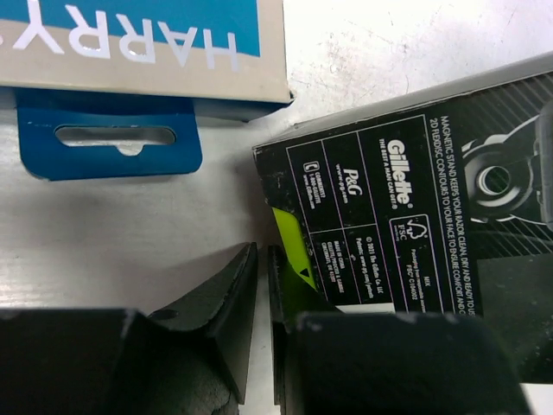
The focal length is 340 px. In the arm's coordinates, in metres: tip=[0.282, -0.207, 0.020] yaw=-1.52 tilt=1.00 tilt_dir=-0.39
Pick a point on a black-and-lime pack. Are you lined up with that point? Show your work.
Black-and-lime pack: pixel (409, 201)
Spot straight below the gripper: (263, 250)
Offset right in the picture ≈ 0.015 m
Offset up in the picture ≈ 0.021 m
Picture right, in the arm's axes = (cos(yaw), sin(yaw)) = (cos(-1.52), sin(-1.52)) = (0.051, -0.999)
Picture up, in the arm's axes = (-sin(yaw), cos(yaw)) = (0.999, 0.051)
Move = offset right × picture right + offset up × picture up = 0.015 × (0.051, -0.999) + 0.021 × (0.999, 0.051) = (0.022, -0.014) m
Goal = tip + move = (0.282, -0.207) + (0.022, -0.014) = (0.304, -0.221) m
Length of the move = √(0.022² + (-0.014)²) = 0.026 m
Lined up (within 0.02 m)? 0.026 ≥ 0.02, so no
